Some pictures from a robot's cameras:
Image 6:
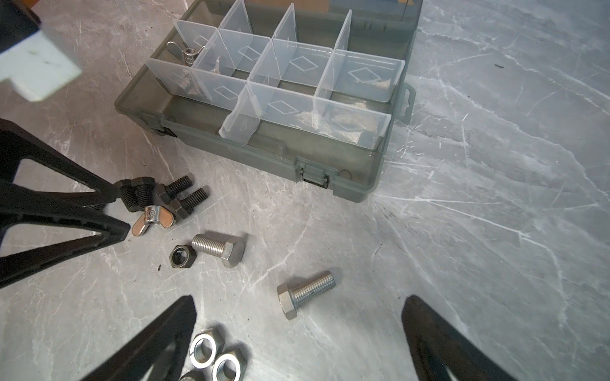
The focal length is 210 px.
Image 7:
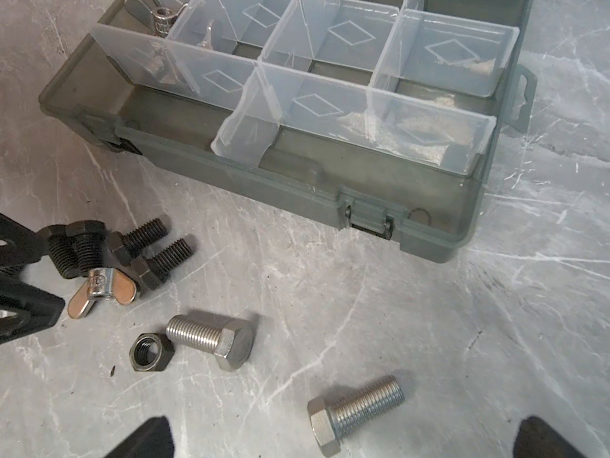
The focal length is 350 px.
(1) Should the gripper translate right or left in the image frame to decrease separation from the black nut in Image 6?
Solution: left
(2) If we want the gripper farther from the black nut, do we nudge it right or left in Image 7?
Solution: right
